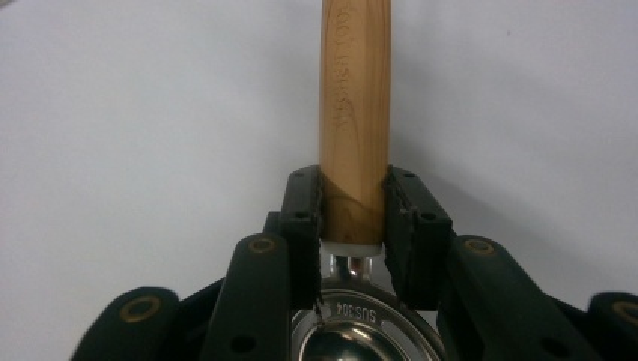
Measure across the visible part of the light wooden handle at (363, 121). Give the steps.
Real size ≈ 1.9 cm
Edges: (321, 121), (387, 122)
Size in pixels = √((387 - 321)² + (122 - 121)²) = 66 px
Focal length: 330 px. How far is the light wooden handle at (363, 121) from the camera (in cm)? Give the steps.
Distance = focal length · real size / size in pixels = 330 · 1.9 / 66 = 9.5 cm
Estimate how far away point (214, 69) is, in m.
0.155
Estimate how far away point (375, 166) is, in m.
0.094
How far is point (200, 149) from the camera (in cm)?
14.9
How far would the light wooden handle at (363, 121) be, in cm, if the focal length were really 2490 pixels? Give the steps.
Distance = focal length · real size / size in pixels = 2490 · 1.9 / 66 = 71.7 cm
